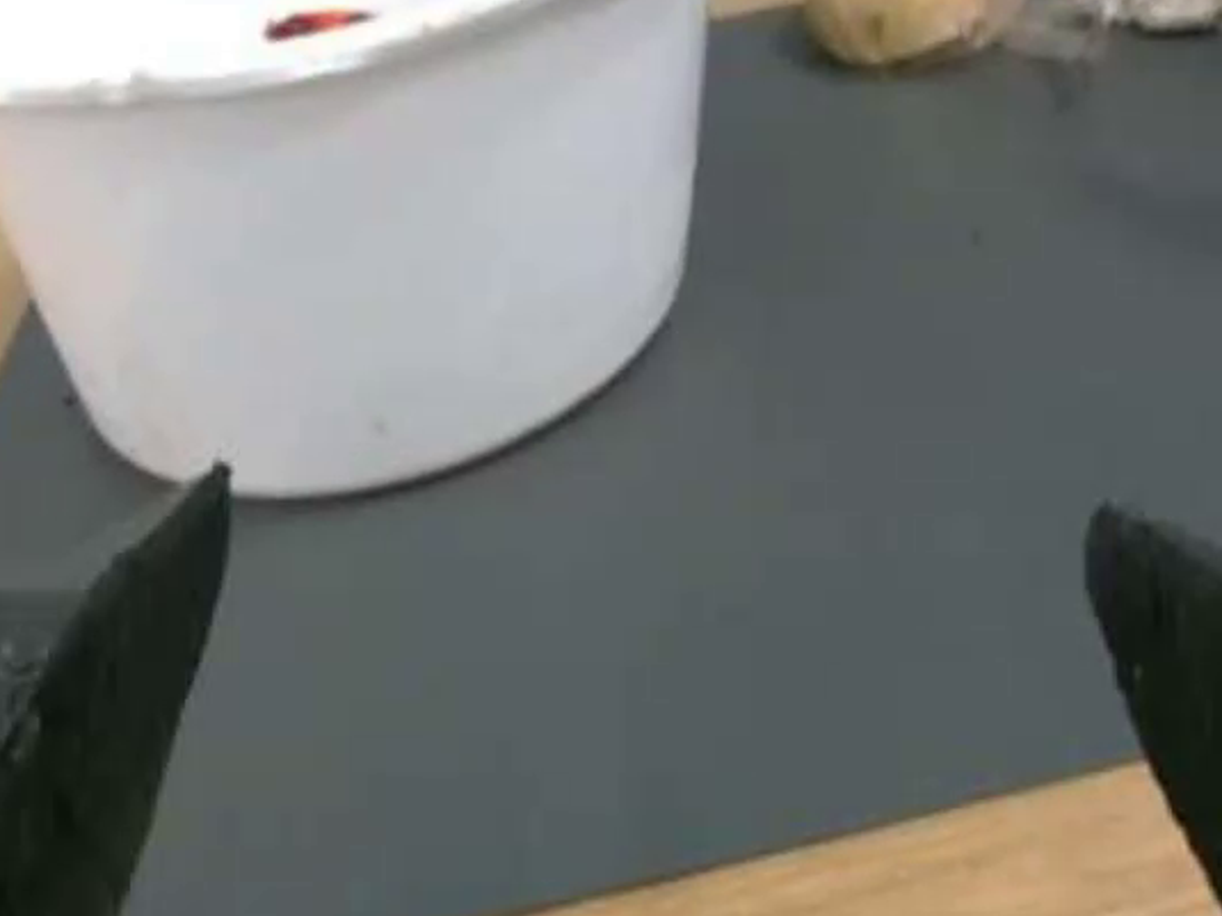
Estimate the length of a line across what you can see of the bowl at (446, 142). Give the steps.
True size ≈ 16.8 cm
Opposite edges: (6, 233), (700, 90)
Apparent size = √((700 − 6)² + (233 − 90)²) = 709 px
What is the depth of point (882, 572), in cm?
23.4
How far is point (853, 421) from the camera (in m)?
0.27
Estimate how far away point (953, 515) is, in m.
0.24
